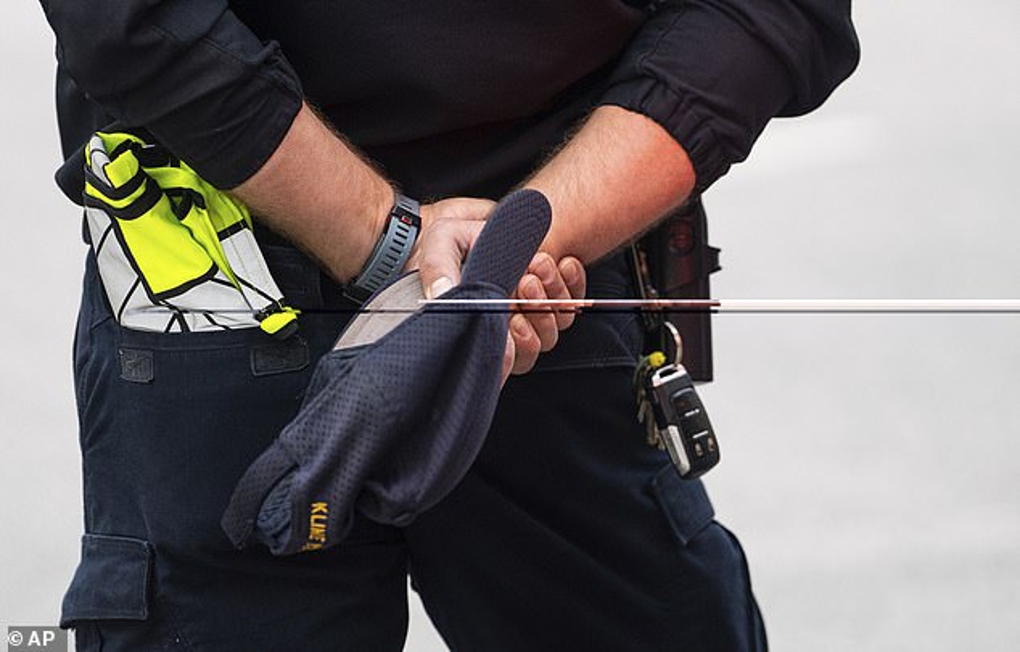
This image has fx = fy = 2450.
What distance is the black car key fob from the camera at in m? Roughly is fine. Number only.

1.6

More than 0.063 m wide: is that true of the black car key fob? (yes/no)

no

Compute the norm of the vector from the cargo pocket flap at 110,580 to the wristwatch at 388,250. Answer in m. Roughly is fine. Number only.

0.3

